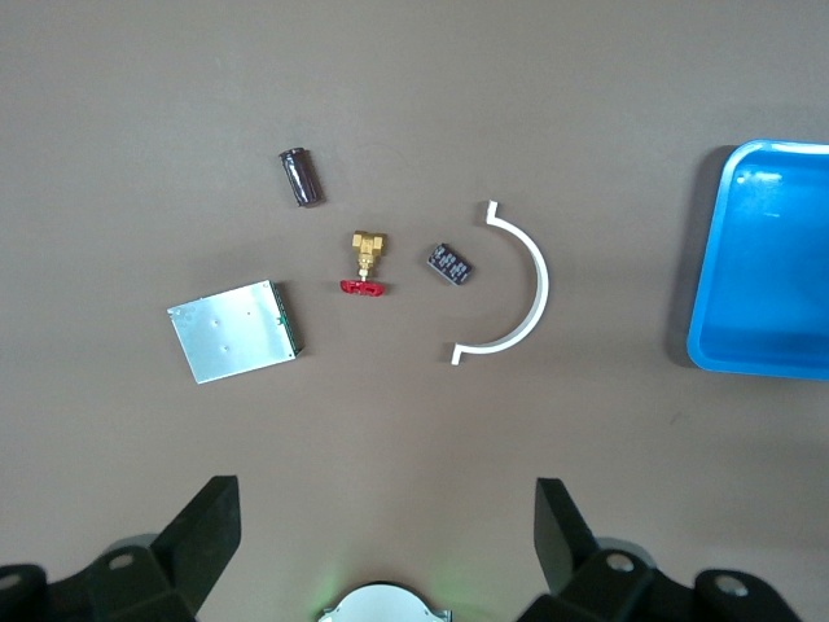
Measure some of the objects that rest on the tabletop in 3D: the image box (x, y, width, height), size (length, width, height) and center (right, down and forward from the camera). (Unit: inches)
- black cylindrical capacitor: [280, 148, 43, 58]; [2.5, 1.1, 0.9]; [-5.0, -6.0, 22.7] in
- white curved plastic handle: [452, 201, 97, 164]; [7.5, 3.7, 1.0]; [4.3, -1.0, 23.4] in

